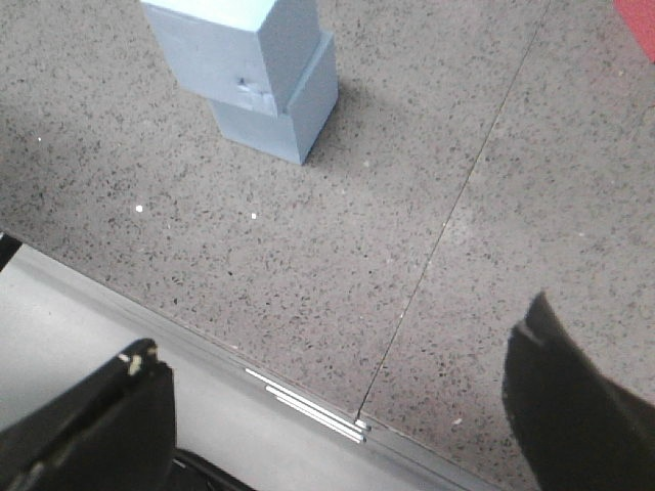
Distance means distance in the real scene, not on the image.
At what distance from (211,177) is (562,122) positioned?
23.1 centimetres

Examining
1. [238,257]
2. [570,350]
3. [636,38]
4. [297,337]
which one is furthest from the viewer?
[636,38]

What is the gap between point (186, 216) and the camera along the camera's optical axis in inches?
12.43

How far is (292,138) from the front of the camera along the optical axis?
0.300 m

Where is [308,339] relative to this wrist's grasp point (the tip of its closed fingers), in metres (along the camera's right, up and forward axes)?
(-0.012, -0.027, 0.163)

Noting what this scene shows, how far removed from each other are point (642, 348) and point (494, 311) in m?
0.077

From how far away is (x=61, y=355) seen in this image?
1.186 metres

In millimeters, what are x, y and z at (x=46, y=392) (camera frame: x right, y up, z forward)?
(-629, -359, 1152)

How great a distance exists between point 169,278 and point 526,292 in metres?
0.206

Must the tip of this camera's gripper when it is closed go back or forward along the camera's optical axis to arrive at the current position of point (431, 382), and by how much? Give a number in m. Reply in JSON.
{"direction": "forward", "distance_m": 0.151}

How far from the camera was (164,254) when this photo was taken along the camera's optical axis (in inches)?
12.04

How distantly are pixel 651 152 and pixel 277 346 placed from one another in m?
0.260

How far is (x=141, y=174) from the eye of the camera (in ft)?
1.084

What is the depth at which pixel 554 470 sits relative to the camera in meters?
0.094

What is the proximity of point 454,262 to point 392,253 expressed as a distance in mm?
36

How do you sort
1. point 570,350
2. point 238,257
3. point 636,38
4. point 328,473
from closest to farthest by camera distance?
1. point 570,350
2. point 238,257
3. point 636,38
4. point 328,473

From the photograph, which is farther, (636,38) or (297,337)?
(636,38)

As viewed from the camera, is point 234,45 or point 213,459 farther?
point 213,459

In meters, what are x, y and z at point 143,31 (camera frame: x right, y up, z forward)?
(-0.136, 0.153, 0.383)

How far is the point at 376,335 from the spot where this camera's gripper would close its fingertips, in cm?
16.6

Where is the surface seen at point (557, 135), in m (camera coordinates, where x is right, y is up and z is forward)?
(0.150, 0.063, 0.327)

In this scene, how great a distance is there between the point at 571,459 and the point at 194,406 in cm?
114.4

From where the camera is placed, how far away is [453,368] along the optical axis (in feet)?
0.884

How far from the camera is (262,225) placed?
31.0 centimetres

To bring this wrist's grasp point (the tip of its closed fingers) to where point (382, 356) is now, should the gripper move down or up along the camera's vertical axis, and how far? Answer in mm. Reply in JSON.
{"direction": "down", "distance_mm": 35}

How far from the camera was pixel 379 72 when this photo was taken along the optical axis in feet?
1.169
